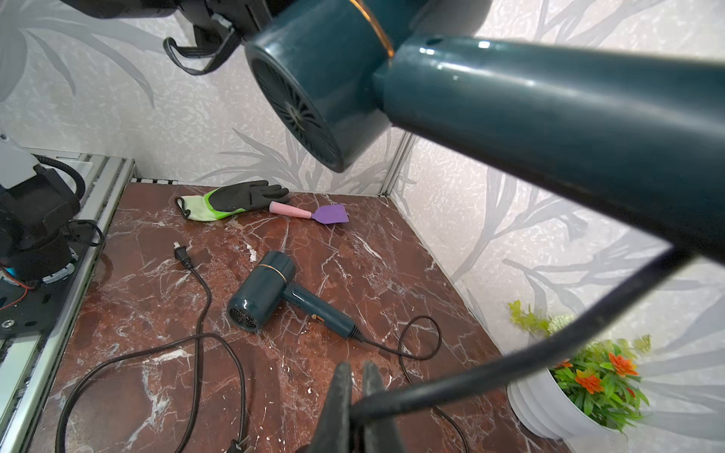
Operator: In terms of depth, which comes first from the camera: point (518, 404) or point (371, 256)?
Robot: point (518, 404)
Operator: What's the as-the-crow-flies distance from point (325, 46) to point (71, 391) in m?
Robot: 0.444
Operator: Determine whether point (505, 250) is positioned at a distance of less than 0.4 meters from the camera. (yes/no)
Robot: No
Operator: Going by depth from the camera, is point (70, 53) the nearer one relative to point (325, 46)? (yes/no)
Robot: No
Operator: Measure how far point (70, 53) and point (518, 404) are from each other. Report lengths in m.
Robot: 1.000
